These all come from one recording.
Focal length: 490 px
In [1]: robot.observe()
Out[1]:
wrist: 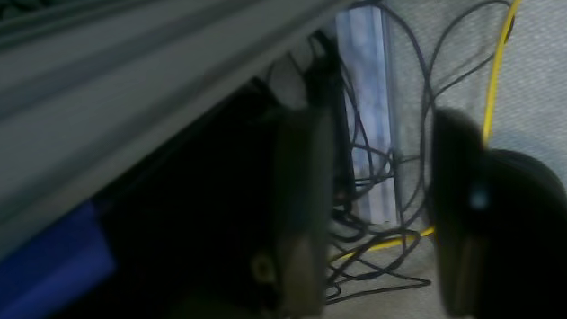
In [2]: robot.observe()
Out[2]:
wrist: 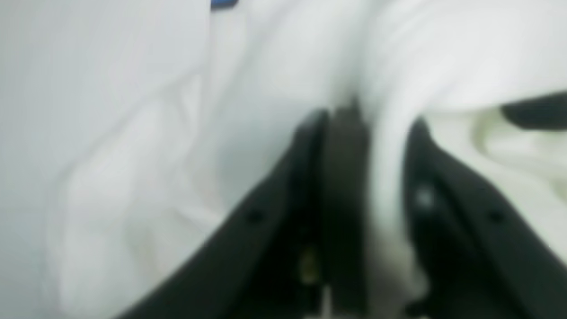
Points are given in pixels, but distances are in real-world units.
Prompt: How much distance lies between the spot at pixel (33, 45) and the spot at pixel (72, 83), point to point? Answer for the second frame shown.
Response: Around 51 mm

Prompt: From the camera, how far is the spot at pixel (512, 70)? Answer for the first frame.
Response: Around 697 mm

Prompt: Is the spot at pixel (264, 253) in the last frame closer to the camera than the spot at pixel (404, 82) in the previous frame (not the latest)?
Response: Yes

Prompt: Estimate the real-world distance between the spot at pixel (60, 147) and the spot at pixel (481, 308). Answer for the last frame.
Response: Around 303 mm

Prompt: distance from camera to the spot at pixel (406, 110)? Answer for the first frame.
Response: Around 796 mm

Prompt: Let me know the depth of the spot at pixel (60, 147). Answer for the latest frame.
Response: Around 326 mm

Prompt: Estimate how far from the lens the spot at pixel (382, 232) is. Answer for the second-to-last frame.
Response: Around 884 mm

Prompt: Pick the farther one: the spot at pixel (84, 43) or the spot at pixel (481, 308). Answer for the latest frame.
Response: The spot at pixel (84, 43)

